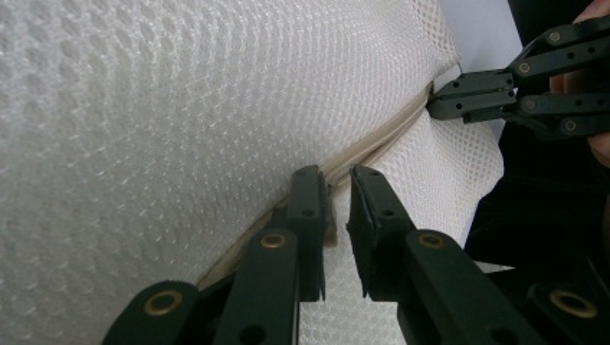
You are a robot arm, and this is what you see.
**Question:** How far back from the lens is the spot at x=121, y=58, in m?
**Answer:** 0.075 m.

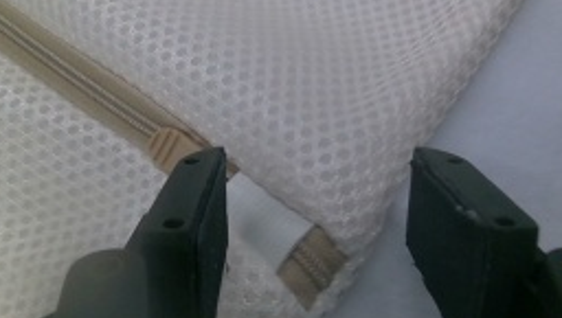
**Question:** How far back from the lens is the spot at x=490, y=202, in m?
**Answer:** 0.078 m.

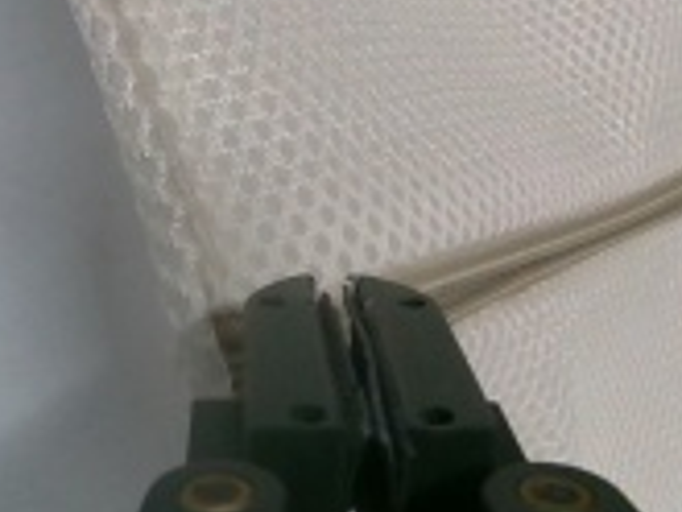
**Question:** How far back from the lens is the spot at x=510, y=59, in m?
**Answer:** 0.222 m.

